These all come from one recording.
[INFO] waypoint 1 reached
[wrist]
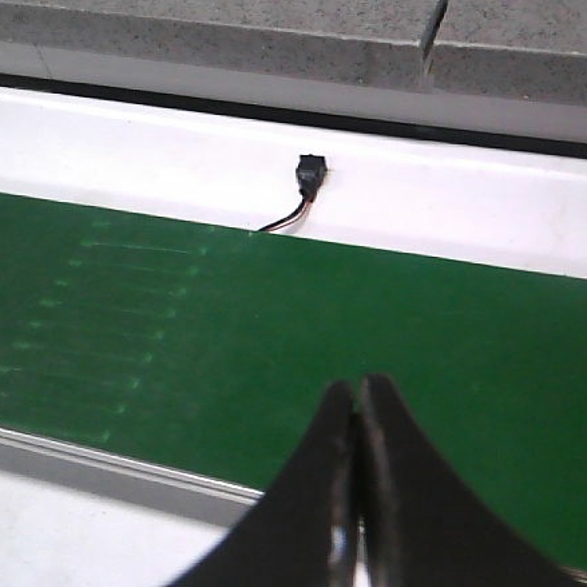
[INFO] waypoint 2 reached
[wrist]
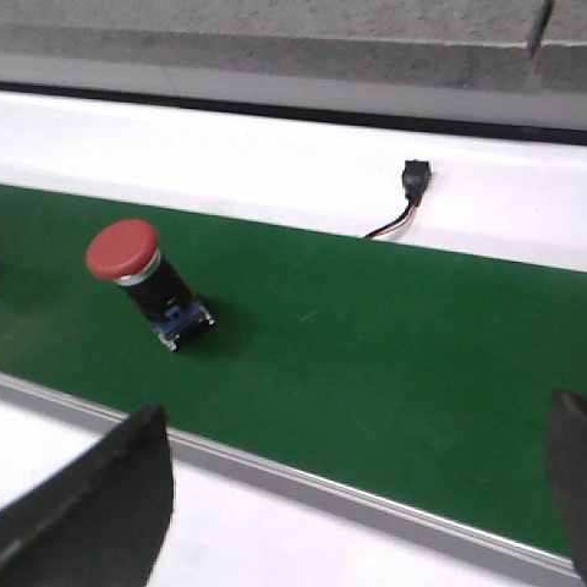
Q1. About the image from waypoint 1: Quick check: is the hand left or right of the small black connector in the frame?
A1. right

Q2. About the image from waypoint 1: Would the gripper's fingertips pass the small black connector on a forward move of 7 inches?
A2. nope

